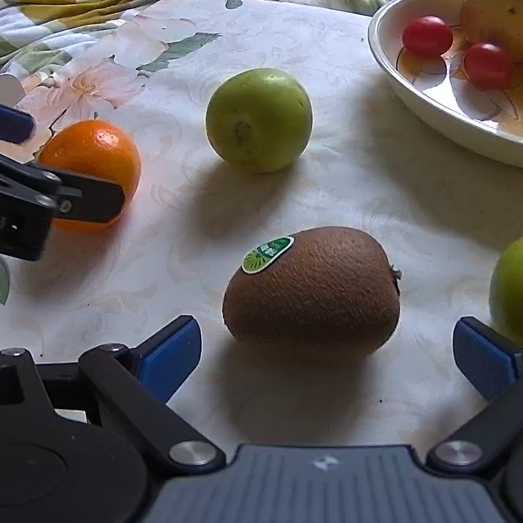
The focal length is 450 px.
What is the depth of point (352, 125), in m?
0.250
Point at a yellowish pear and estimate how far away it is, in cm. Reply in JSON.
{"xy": [511, 10], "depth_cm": 25.3}
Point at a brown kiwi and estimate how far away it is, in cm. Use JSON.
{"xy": [325, 300], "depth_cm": 14.2}
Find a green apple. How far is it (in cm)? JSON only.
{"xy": [258, 114], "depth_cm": 20.0}
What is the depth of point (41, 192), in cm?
12.6
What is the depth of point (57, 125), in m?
0.263
